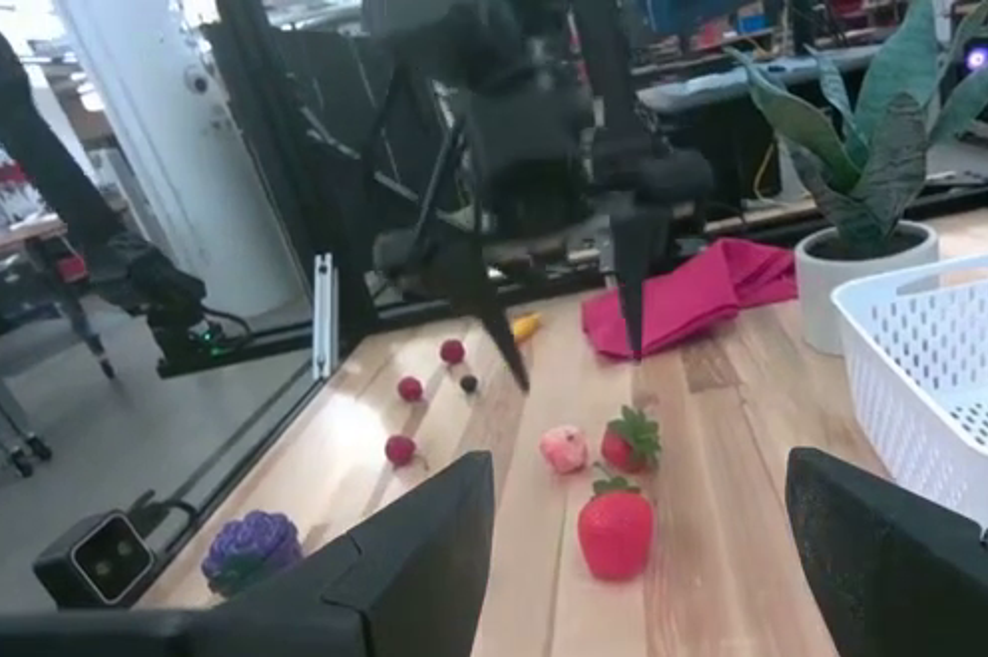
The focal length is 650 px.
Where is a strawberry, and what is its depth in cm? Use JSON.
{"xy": [632, 440], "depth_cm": 39.9}
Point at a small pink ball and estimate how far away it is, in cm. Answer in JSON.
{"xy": [562, 444], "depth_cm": 41.5}
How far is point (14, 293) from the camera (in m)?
3.428
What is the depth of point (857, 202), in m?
0.448
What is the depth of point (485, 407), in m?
0.540
